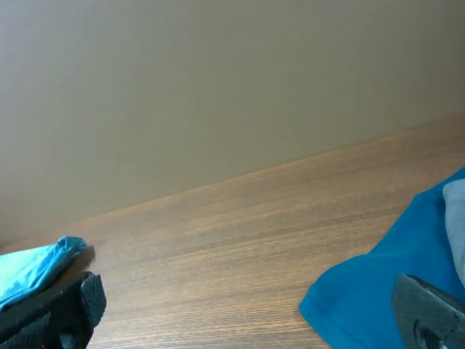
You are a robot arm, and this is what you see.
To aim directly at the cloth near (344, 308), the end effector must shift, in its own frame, down.
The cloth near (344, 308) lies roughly 8.9 inches from the fingertips.
